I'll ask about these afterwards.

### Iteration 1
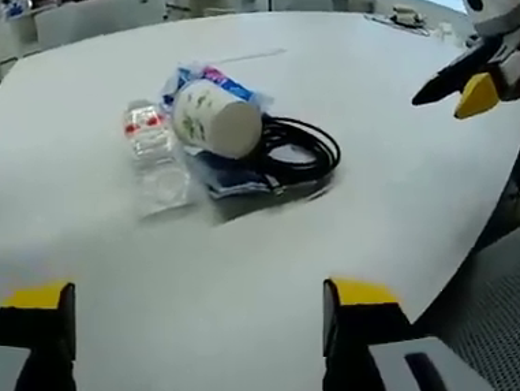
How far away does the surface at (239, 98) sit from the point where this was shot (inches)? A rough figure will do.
That's 10 in.

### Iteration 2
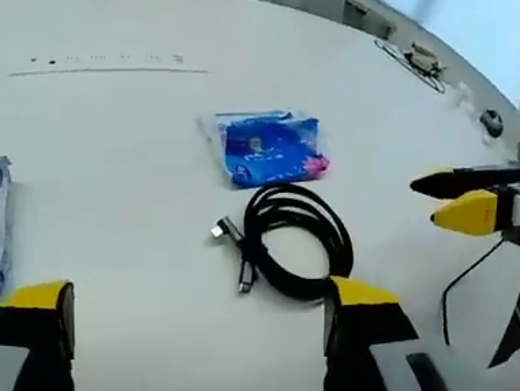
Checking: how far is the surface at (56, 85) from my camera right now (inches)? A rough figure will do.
About 11 in.
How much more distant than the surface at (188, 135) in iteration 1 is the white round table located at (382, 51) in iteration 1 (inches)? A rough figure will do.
That's about 20 in.
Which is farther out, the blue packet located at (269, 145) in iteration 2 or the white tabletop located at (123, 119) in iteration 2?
The farther one is the blue packet.
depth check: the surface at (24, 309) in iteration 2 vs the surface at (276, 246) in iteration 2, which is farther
Looks like the surface at (276, 246) in iteration 2.
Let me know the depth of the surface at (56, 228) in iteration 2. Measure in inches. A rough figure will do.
Estimated at 7 in.
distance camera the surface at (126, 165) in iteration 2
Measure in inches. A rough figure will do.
About 10 in from the camera.
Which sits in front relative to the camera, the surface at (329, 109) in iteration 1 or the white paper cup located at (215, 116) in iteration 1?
It looks like the white paper cup located at (215, 116) in iteration 1 is nearer.
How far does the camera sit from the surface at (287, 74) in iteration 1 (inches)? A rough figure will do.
About 21 in.
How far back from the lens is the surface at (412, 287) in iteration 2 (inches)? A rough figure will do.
The camera is 11 in from the surface at (412, 287) in iteration 2.
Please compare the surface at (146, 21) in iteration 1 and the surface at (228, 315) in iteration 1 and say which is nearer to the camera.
The surface at (228, 315) in iteration 1.
